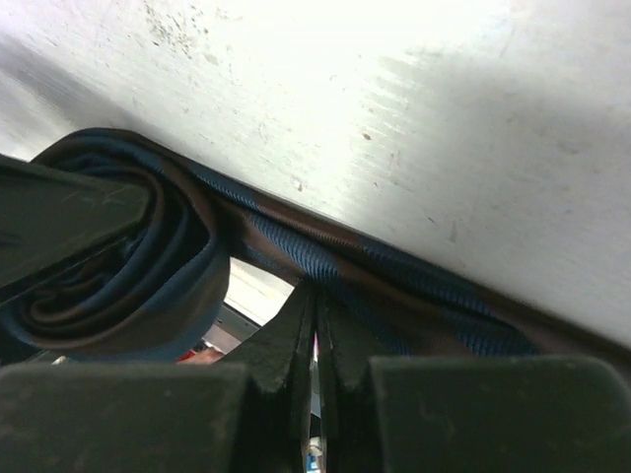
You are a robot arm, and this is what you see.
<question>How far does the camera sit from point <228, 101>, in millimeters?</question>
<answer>91mm</answer>
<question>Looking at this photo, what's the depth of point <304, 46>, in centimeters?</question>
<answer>6.6cm</answer>
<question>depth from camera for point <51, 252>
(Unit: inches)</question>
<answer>4.6in</answer>
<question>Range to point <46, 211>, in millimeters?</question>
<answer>125mm</answer>
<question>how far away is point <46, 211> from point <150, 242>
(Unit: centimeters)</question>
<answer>3.0cm</answer>
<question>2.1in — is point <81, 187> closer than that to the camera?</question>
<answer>no</answer>
